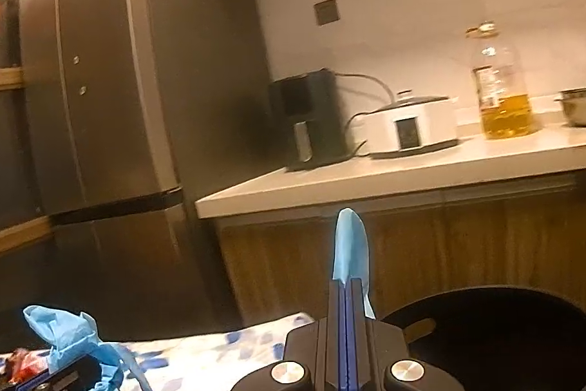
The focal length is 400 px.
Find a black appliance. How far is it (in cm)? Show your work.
Location: (307, 113)
Endpoints: (278, 127), (341, 113)
Size in pixels = sqrt((341 - 278)**2 + (127 - 113)**2) = 65 px
Actual size ~ 20.9 cm
Distance = focal length * actual size / size in pixels = 400 * 20.9 / 65 = 128.6 cm
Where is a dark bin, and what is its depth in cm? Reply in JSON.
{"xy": [507, 343], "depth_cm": 39.3}
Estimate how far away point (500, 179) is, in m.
0.766
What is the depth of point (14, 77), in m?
1.095
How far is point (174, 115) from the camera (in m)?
0.988
